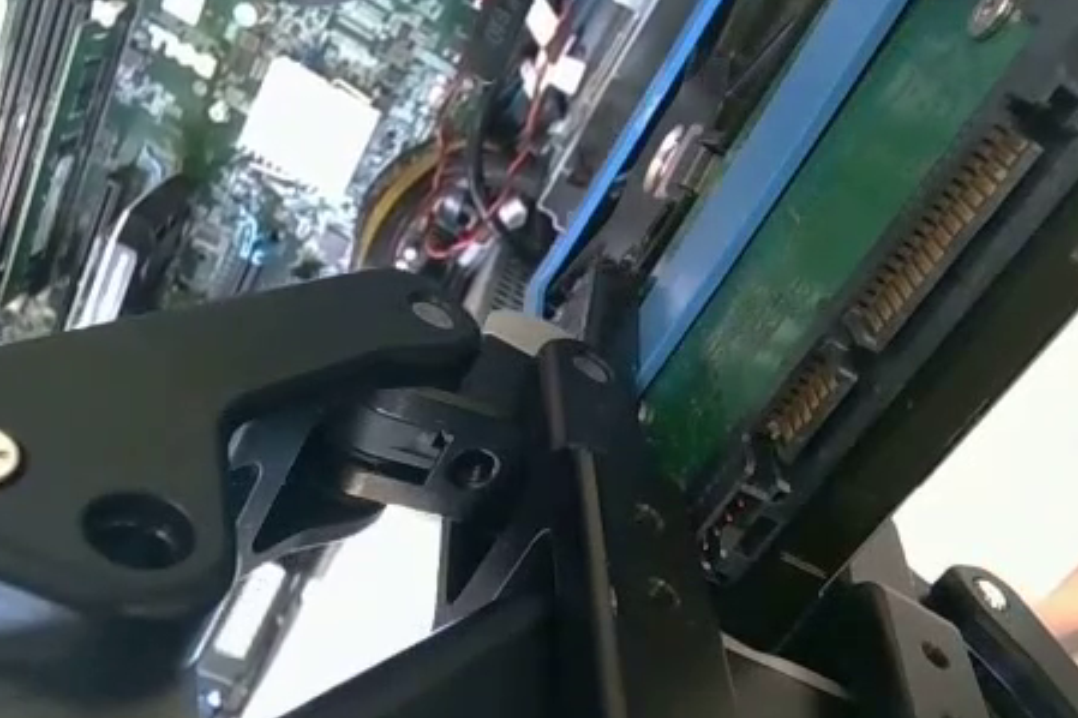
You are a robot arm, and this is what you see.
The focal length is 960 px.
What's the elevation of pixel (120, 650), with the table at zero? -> approximately 33.7 cm
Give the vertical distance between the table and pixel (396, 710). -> approximately 33.7 cm
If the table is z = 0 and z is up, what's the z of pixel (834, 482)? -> approximately 29.8 cm
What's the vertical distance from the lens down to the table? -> approximately 38.4 cm
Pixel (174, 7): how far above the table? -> approximately 0.0 cm
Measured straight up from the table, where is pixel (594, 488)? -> approximately 30.9 cm
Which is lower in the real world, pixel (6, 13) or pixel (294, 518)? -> pixel (6, 13)
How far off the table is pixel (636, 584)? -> approximately 32.2 cm
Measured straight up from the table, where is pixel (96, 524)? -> approximately 33.1 cm
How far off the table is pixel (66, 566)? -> approximately 33.6 cm
